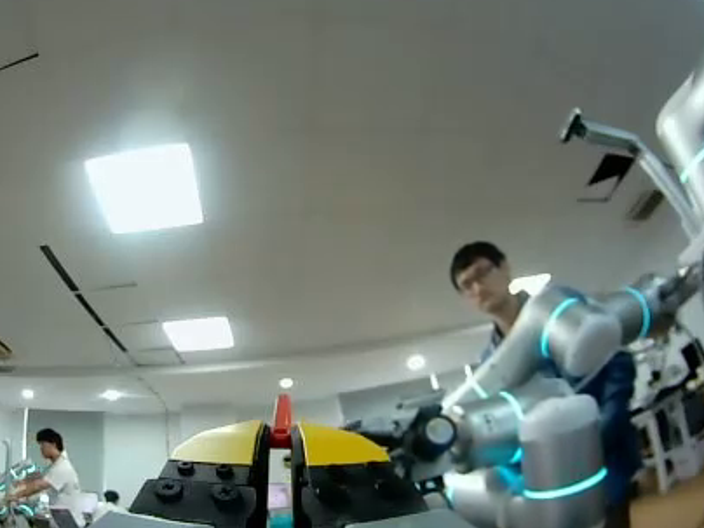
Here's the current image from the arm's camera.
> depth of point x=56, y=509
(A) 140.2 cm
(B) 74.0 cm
(A) 140.2 cm
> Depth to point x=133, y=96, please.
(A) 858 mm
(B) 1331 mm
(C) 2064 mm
(B) 1331 mm
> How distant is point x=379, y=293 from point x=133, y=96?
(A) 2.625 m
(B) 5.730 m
(A) 2.625 m
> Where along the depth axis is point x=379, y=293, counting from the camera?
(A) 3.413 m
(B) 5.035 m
(A) 3.413 m
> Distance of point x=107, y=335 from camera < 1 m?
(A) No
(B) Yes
(A) No
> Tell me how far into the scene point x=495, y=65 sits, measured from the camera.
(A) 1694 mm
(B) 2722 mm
(A) 1694 mm
